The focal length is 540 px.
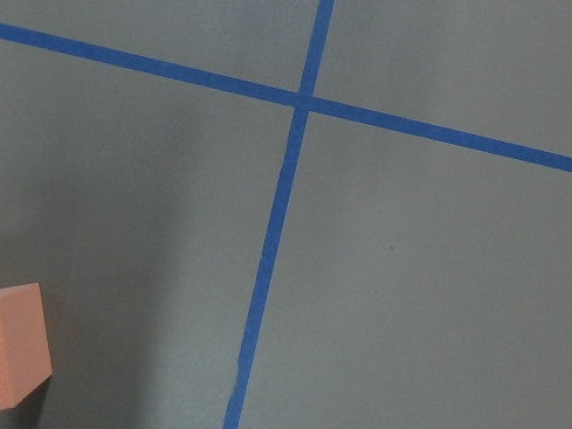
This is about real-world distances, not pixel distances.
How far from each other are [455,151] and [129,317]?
0.25m

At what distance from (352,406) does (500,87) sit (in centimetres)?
24.1

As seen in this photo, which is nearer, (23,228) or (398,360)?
(23,228)

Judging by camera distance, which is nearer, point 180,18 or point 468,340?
point 180,18

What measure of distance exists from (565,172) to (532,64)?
78 millimetres

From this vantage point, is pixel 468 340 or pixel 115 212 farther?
pixel 468 340

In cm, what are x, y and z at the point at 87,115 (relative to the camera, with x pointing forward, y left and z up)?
(34.8, 13.1, 6.5)

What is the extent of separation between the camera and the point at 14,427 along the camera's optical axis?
0.35 m

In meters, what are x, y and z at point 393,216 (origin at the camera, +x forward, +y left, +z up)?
(0.371, -0.073, -0.001)

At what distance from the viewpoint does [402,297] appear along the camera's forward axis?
373mm

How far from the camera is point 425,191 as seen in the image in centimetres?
37.3

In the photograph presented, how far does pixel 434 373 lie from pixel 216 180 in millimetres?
198

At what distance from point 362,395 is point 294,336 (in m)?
0.06

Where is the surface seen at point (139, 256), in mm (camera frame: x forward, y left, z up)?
(353, 97, -28)

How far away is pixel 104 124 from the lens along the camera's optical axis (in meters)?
0.35

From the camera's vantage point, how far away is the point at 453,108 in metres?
0.37

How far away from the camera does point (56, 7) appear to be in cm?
34.5

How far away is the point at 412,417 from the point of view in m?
0.38

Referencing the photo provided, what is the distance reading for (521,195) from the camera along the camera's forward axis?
1.249 ft

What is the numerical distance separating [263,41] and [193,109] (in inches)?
2.59

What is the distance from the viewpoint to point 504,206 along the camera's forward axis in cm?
37.9
